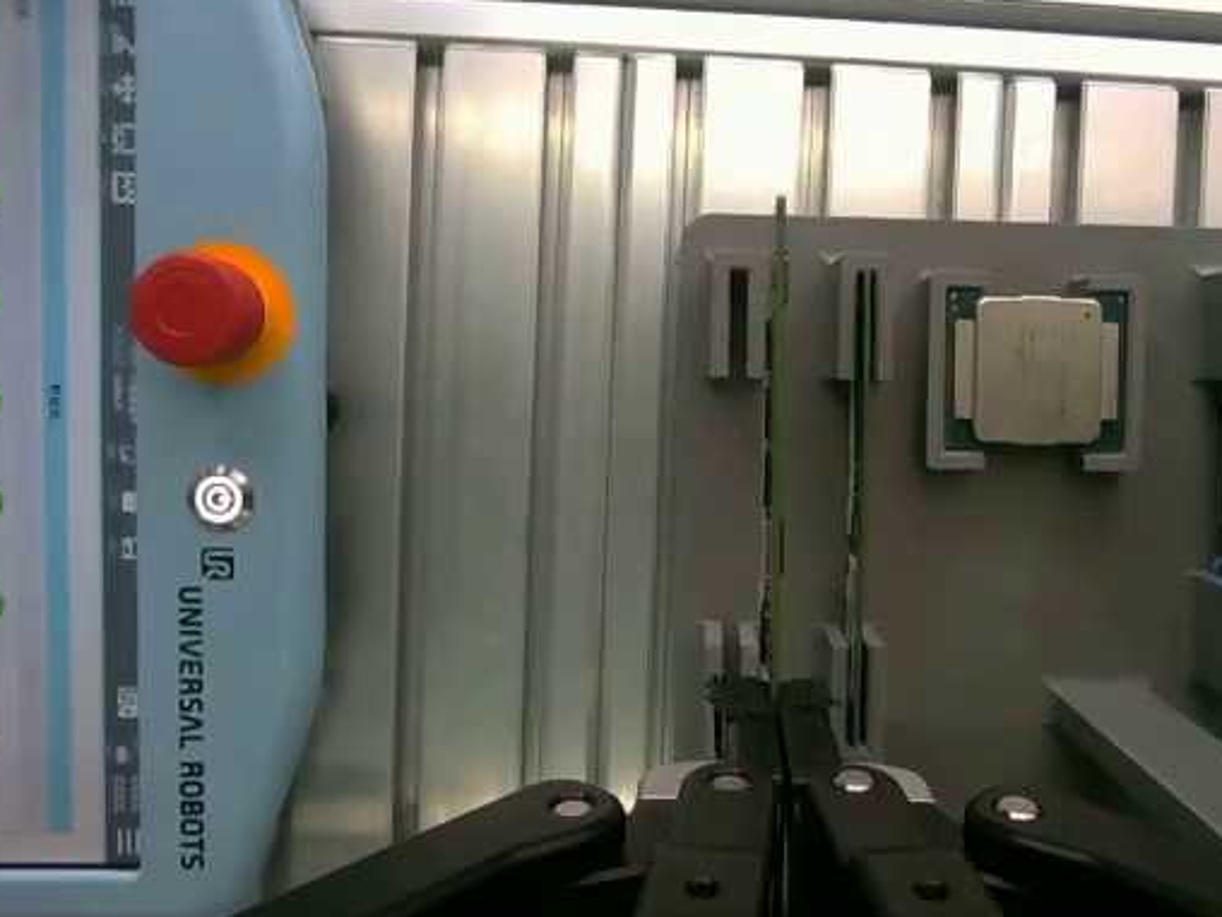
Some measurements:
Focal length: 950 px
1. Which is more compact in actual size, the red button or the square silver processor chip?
The red button.
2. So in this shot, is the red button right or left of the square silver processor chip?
Left.
